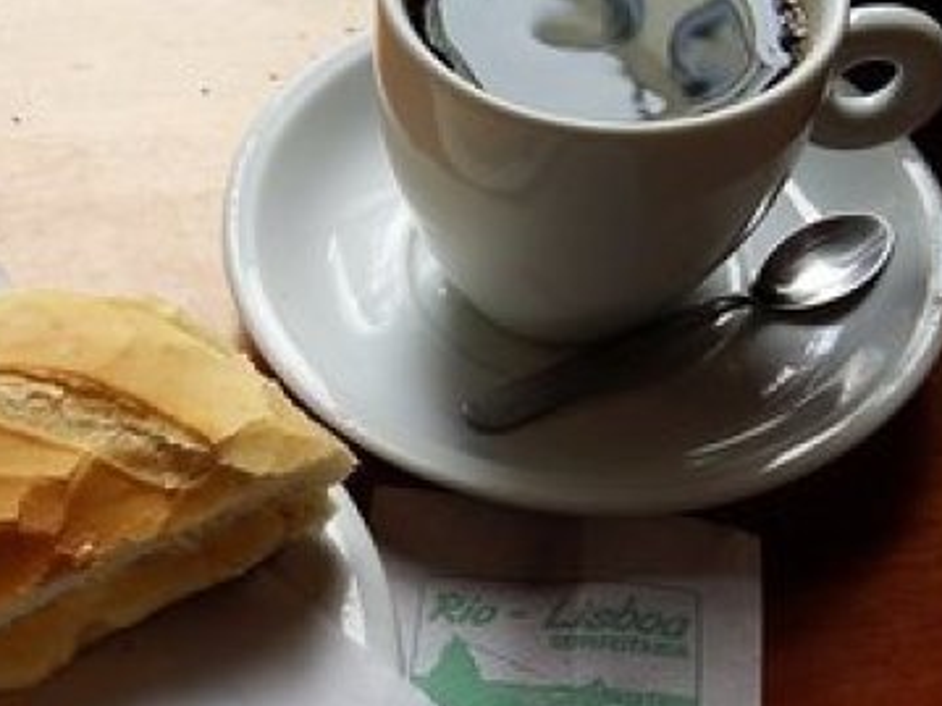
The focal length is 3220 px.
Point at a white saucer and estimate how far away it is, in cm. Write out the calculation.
Position in the image: (442, 350)
Edge pixels: (226, 266), (919, 381)
Size in the image = sqrt((919 - 226)^2 + (381 - 266)^2) = 702 px
Actual size: about 14.0 cm
Depth = focal length * actual size / size in the image = 3220 * 14.0 / 702 = 64.2 cm
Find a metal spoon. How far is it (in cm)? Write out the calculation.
Position in the image: (772, 290)
Edge pixels: (468, 421), (893, 232)
Size in the image = sqrt((893 - 468)^2 + (421 - 232)^2) = 465 px
Actual size: about 9.4 cm
Depth = focal length * actual size / size in the image = 3220 * 9.4 / 465 = 65.1 cm
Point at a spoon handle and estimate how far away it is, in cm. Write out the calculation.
Position in the image: (589, 368)
Edge pixels: (468, 423), (746, 297)
Size in the image = sqrt((746 - 468)^2 + (423 - 297)^2) = 305 px
Actual size: about 6.0 cm
Depth = focal length * actual size / size in the image = 3220 * 6.0 / 305 = 63.3 cm
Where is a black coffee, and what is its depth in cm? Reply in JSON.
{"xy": [604, 11], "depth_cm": 63.3}
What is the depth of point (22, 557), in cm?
56.5
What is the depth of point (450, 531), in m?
0.62
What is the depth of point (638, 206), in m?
0.60
